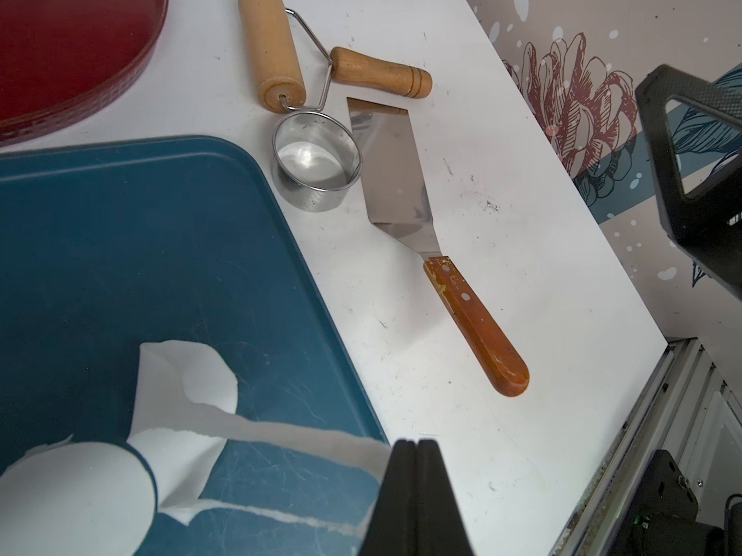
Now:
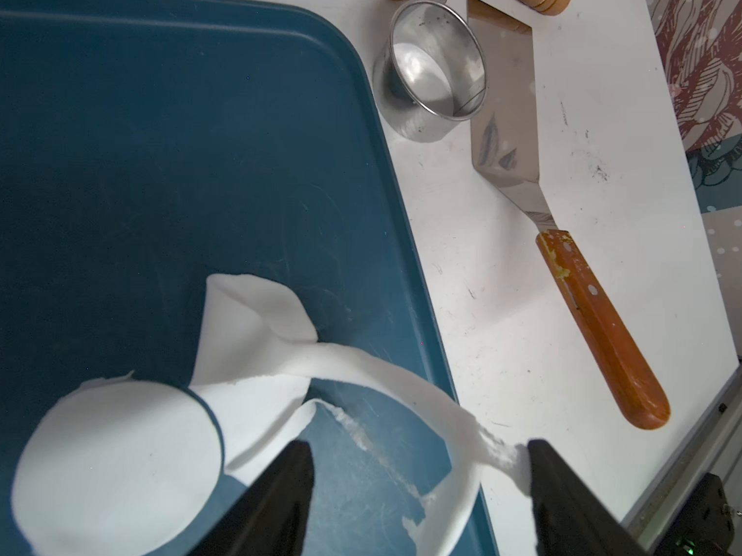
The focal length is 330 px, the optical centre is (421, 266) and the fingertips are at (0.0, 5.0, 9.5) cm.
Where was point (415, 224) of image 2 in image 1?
[320, 277]
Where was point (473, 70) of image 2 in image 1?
[352, 150]
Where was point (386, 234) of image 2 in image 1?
[295, 288]
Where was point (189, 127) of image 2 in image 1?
[116, 236]
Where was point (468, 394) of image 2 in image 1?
[392, 411]
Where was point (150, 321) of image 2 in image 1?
[88, 391]
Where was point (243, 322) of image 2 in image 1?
[167, 381]
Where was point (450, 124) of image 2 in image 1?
[339, 193]
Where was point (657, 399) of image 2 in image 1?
[517, 369]
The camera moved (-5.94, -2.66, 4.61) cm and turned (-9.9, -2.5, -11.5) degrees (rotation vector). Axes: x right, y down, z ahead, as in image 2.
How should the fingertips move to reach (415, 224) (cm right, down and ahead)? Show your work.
Same point in image 1: (320, 277)
Lens distortion: small
Corrected for the turn = (320, 277) rotated by (9.9, 2.5, 11.5) degrees = (340, 201)
Shift in x = 340 − 415 = -75 px
Pixels from centre = 340 − 421 = -81 px
Depth = (focal length × move right − pixels from centre × move ahead) / shift = (330 × (-5.94) − (-81) × 4.61) / (-75) = (-1960.2 − (-373.41)) / (-75) = -1586.79 / (-75) = 21.2 cm
Right of the camera ≈ -0.4 cm
Down from the camera ≈ -2.5 cm
From the fingertips = (right, down, depth) − fingertips = (-0.4, -2.5, 21.2) − (0.0, 5.0, 9.5) = (-0.4, -7.5, 11.7) cm
Between the fingers? no
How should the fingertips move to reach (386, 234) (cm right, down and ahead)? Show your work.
Same point in image 1: (295, 288)
Lens distortion: small
Corrected for the turn = (295, 288) rotated by (9.9, 2.5, 11.5) degrees = (314, 207)
Shift in x = 314 − 386 = -72 px
Pixels from centre = 314 − 421 = -107 px
Depth = (focal length × move right − pixels from centre × move ahead) / shift = (330 × (-5.94) − (-107) × 4.61) / (-72) = (-1960.2 − (-493.27)) / (-72) = -1466.93 / (-72) = 20.4 cm
Right of the camera ≈ -2.2 cm
Down from the camera ≈ -1.8 cm
From the fingertips = (right, down, depth) − fingertips = (-2.2, -1.8, 20.4) − (0.0, 5.0, 9.5) = (-2.2, -6.8, 10.9) cm
Between the fingers? no
